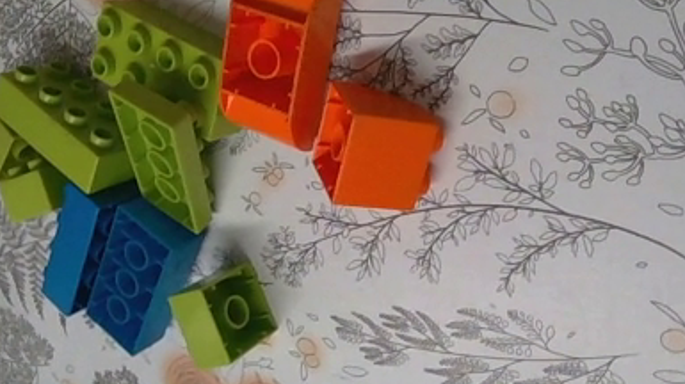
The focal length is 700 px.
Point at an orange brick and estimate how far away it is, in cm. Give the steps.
Location: (376, 144)
Edges: (362, 204), (392, 94)
Apparent span = sqrt((392 - 362)**2 + (204 - 94)**2) = 114 px
Physical span ~ 3.8 cm
Distance = focal length * physical span / apparent span = 700 * 3.8 / 114 = 23.3 cm
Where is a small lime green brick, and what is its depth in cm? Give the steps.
Location: (221, 312)
Edges: (184, 336), (265, 301)
Apparent span = sqrt((265 - 184)**2 + (336 - 301)**2) = 88 px
Physical span ~ 3.6 cm
Distance = focal length * physical span / apparent span = 700 * 3.6 / 88 = 28.6 cm
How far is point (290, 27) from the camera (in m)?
0.230
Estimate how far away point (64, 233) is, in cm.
29.3
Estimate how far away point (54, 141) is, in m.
0.281
